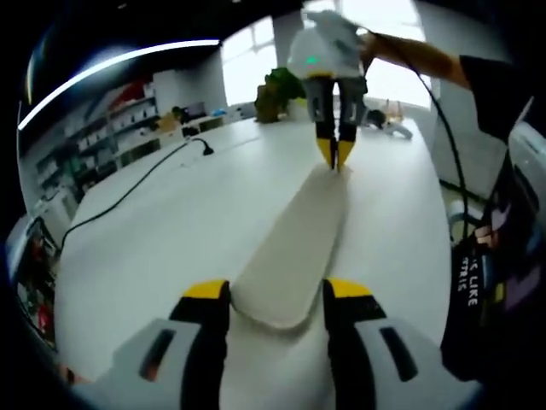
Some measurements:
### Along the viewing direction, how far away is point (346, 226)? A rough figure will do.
8 inches.

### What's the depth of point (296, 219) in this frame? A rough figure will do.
7 inches.

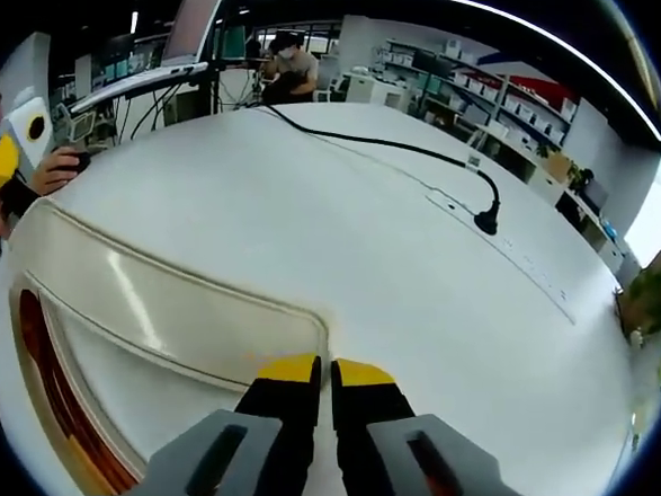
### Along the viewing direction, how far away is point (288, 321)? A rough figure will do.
5 inches.

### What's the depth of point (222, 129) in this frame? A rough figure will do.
14 inches.

